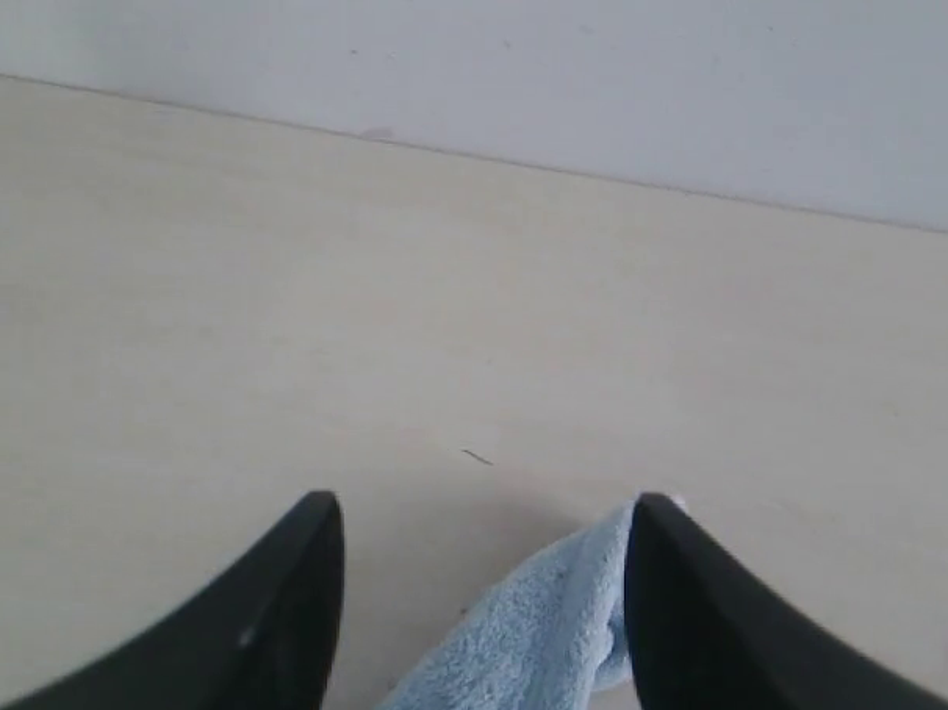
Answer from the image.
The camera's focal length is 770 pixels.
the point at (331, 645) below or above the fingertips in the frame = below
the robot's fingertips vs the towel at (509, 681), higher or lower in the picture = higher
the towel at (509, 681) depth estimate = 34.1 centimetres
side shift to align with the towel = 0.9 centimetres to the right
